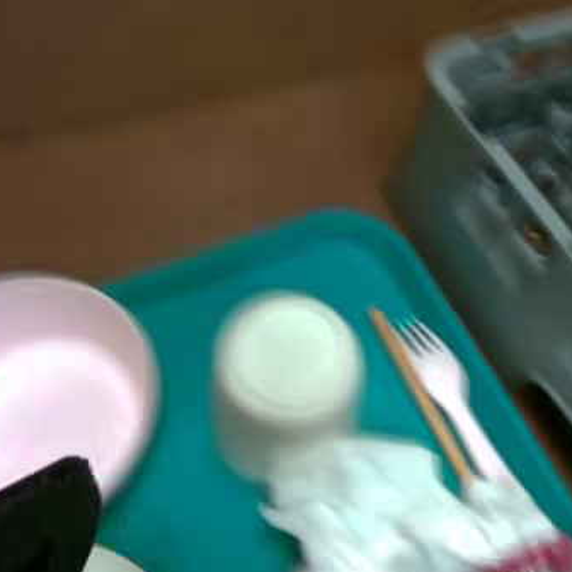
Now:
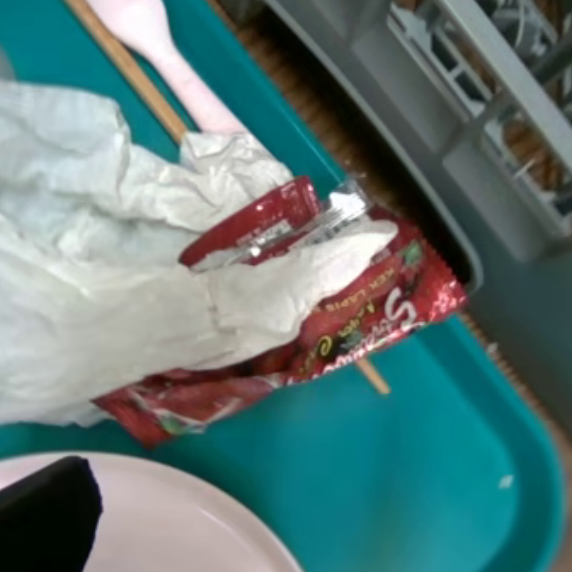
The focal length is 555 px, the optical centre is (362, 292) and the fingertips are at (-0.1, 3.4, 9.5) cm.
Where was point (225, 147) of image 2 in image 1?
[507, 501]
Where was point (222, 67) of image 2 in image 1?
[501, 428]
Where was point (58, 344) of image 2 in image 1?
out of view
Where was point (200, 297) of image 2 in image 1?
out of view
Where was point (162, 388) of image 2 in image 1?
out of view
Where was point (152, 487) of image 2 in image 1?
out of view
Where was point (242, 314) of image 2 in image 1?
out of view
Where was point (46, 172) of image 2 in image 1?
[376, 497]
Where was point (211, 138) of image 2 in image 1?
[496, 491]
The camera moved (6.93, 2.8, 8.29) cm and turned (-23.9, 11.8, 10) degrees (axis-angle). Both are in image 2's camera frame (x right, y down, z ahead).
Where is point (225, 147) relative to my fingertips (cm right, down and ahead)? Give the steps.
Same point in image 1: (507, 501)
Lens distortion: small
Corrected for the turn = (507, 501) rotated by (23.9, -11.8, -10) degrees = (395, 242)
Shift in x = 395 − 225 = 170 px
Pixels from centre = 395 − 362 = 33 px
Depth = (focal length × move right − pixels from centre × move ahead) ÷ shift = (555 × 6.93 − 33 × 8.29) ÷ 170 = (3846.15 − 273.57) ÷ 170 = 3572.58 ÷ 170 = 21.0 cm
Right of the camera = (x − centre x) × depth ÷ focal length = (225 − 362) × 21.0 ÷ 555 = -5.2 cm
Down from the camera = (y − centre y) × depth ÷ focal length = (147 − 292) × 21.0 ÷ 555 = -5.5 cm
From the fingertips = (right, down, depth) − fingertips = (-5.2, -5.5, 21.0) − (-0.1, 3.4, 9.5) = (-5.1, -8.9, 11.5) cm
Is that point where the fingertips would close? no
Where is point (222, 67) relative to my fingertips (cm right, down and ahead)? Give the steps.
Same point in image 1: (501, 428)
Lens distortion: small
Corrected for the turn = (501, 428) rotated by (23.9, -11.8, -10) degrees = (383, 177)
Shift in x = 383 − 222 = 161 px
Pixels from centre = 383 − 362 = 21 px
Depth = (focal length × move right − pixels from centre × move ahead) ÷ shift = (555 × 6.93 − 21 × 8.29) ÷ 161 = (3846.15 − 174.09) ÷ 161 = 3672.06 ÷ 161 = 22.8 cm
Right of the camera = (x − centre x) × depth ÷ focal length = (222 − 362) × 22.8 ÷ 555 = -5.8 cm
Down from the camera = (y − centre y) × depth ÷ focal length = (67 − 292) × 22.8 ÷ 555 = -9.2 cm
From the fingertips = (right, down, depth) − fingertips = (-5.8, -9.2, 22.8) − (-0.1, 3.4, 9.5) = (-5.7, -12.6, 13.3) cm
Is that point where the fingertips would close? no
